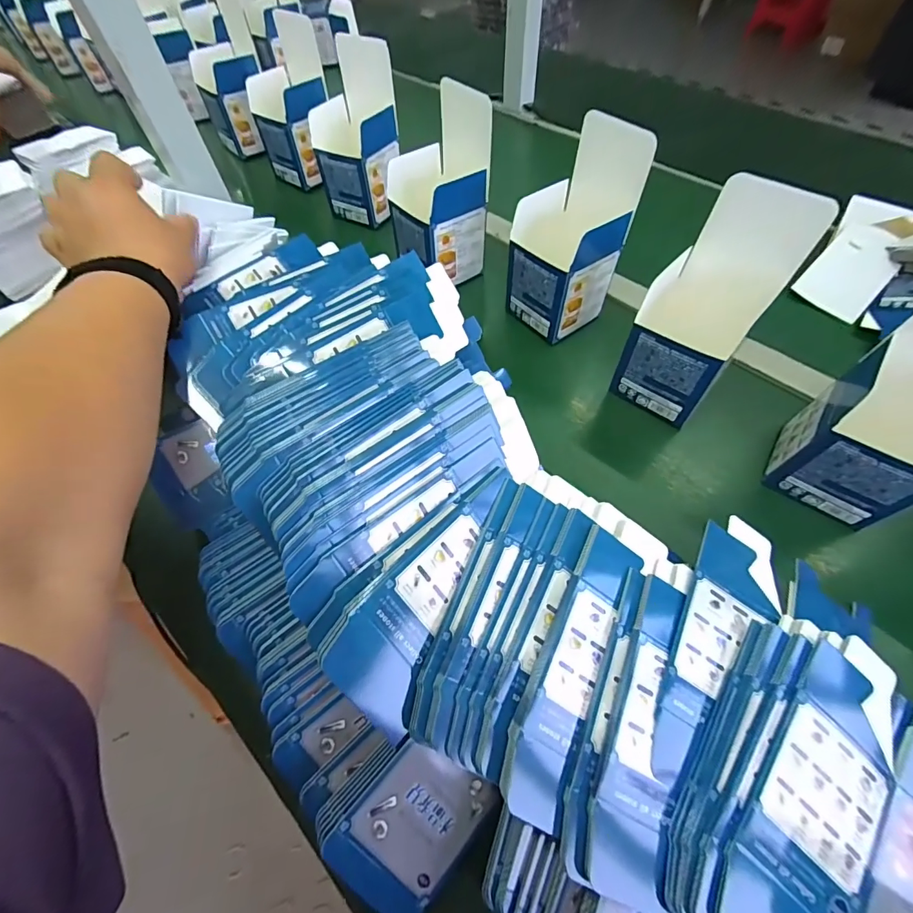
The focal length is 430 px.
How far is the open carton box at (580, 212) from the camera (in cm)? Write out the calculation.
Edge pixels: (611, 116), (533, 329)
Real size ≈ 23.1 cm
Size in the image = √((611 - 533)² + (329 - 116)²) = 227 px
Distance from the camera = focal length × real size / size in the image = 430 × 23.1 / 227 = 43.8 cm
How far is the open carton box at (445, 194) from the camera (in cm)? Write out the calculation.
Edge pixels: (468, 86), (454, 284)
Real size ≈ 22.9 cm
Size in the image = √((468 - 454)² + (284 - 86)²) = 198 px
Distance from the camera = focal length × real size / size in the image = 430 × 22.9 / 198 = 49.7 cm
